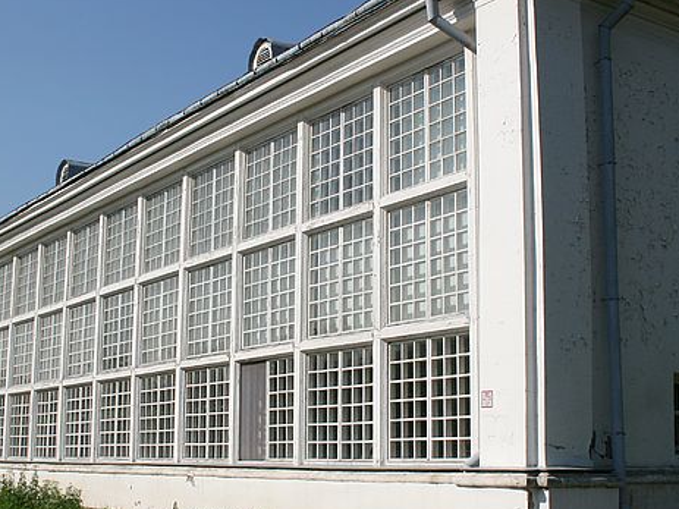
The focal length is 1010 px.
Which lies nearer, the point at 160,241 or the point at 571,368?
the point at 571,368

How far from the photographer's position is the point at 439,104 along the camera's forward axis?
13331 millimetres

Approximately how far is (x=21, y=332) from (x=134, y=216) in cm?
711

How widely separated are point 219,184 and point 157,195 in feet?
8.43

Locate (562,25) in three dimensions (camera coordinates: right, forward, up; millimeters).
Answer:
(2574, 11885, 2636)

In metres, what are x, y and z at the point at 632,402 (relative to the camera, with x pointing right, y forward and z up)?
(3.46, 11.88, -1.75)

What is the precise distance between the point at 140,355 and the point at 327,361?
668 centimetres

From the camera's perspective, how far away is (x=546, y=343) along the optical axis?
10885 mm

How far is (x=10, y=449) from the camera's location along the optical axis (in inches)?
1017

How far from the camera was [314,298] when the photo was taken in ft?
49.8

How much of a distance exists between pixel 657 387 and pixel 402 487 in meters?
3.34

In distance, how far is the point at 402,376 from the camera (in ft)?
43.4

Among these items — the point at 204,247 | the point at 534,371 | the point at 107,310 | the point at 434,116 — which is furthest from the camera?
the point at 107,310

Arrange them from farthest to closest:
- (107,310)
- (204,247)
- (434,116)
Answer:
(107,310) → (204,247) → (434,116)

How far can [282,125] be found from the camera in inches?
652

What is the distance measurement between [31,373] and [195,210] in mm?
8831

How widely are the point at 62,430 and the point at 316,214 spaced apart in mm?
10734

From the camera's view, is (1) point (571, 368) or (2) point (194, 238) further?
(2) point (194, 238)

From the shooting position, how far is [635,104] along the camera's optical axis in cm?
1292

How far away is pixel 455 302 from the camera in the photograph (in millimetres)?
12562

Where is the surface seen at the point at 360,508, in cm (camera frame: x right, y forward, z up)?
(27, 1323, -336)

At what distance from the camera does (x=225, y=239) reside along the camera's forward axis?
1792 cm

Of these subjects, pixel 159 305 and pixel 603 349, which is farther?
pixel 159 305
